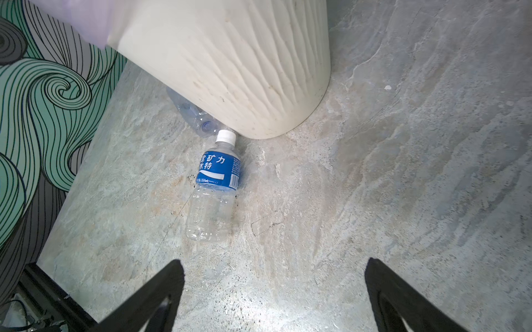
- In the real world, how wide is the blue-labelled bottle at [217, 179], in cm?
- 6.2 cm
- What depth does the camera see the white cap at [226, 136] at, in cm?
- 30.8 cm
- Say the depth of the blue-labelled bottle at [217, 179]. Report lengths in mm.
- 270 mm
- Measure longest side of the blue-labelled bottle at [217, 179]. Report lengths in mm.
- 161 mm
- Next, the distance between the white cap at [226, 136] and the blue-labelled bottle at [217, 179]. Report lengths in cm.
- 7.3 cm
